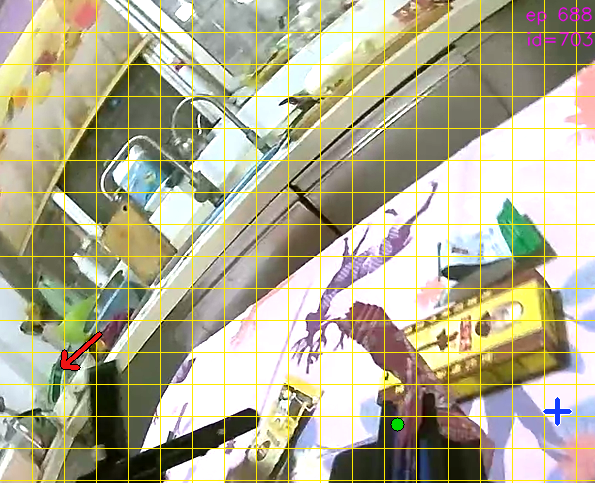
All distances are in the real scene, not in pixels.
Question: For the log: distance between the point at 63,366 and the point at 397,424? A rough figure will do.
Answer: Around 1956 millimetres

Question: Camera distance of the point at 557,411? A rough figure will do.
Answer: Around 179 millimetres

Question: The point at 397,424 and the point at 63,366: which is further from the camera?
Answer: The point at 63,366

